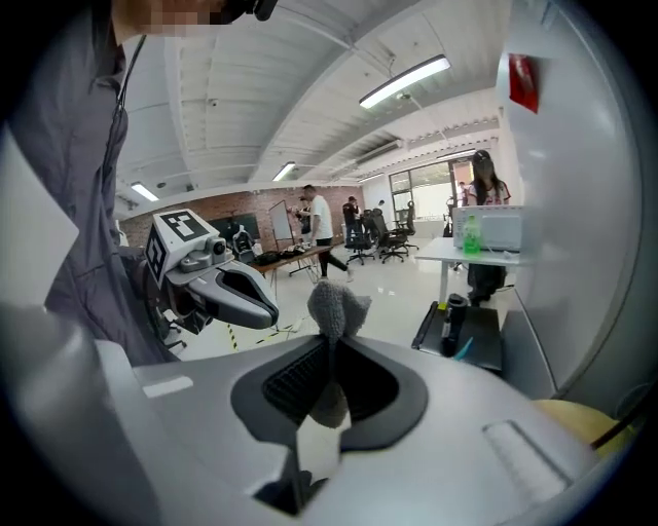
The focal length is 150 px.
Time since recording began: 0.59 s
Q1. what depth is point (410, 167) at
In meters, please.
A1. 3.76

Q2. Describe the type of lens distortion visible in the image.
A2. Wide fisheye distortion with dark corners

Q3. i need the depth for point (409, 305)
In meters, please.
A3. 1.60

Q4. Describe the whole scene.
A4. A gripper in the foreground holds a piece of grey, soft-looking material between its black jaws, with a similar device carrying black-and-white markers to the left. Behind it is a bright room with a white ceiling, strip lights, tables and office chairs. Several people are standing around the room, including one behind a white table on the right.

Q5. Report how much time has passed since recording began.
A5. 0.59 s have passed since recording began.

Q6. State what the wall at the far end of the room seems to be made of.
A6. Reddish-brown brick

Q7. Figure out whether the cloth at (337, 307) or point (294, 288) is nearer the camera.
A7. cloth at (337, 307)

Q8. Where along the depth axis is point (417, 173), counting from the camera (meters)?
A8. 3.71

